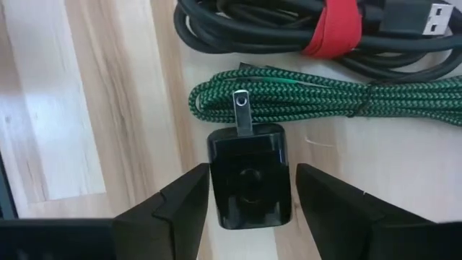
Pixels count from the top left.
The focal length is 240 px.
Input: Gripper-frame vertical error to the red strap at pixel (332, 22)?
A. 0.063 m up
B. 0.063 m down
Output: A
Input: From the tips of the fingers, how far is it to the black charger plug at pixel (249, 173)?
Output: 0.016 m
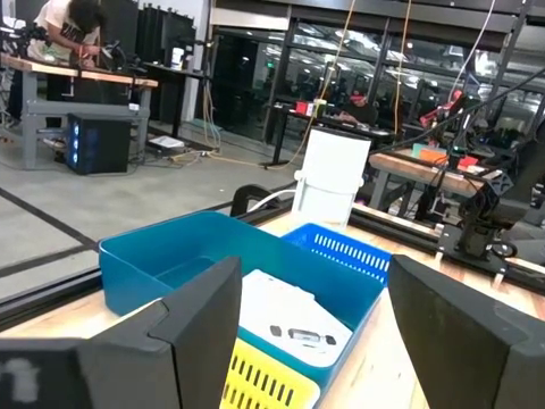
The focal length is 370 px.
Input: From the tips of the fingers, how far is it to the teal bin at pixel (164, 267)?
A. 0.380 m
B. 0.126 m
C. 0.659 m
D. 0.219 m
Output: A
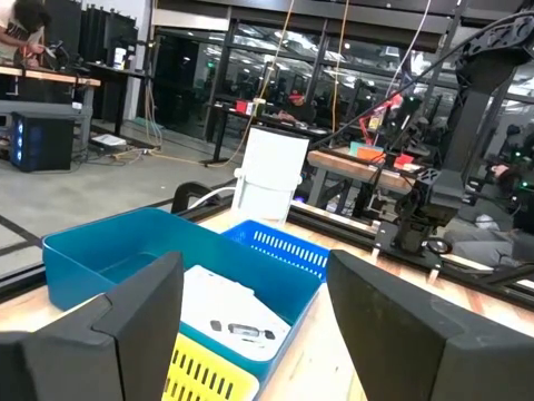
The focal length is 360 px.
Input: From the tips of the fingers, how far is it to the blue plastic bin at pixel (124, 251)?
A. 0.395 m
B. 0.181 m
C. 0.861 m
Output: A
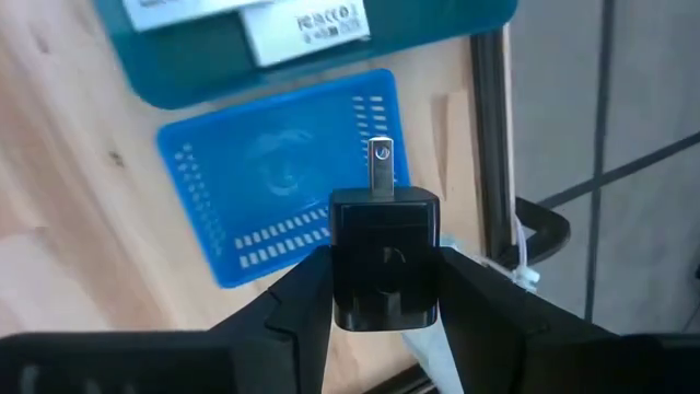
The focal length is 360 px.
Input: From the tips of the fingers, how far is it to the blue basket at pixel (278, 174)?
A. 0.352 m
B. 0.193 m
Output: B
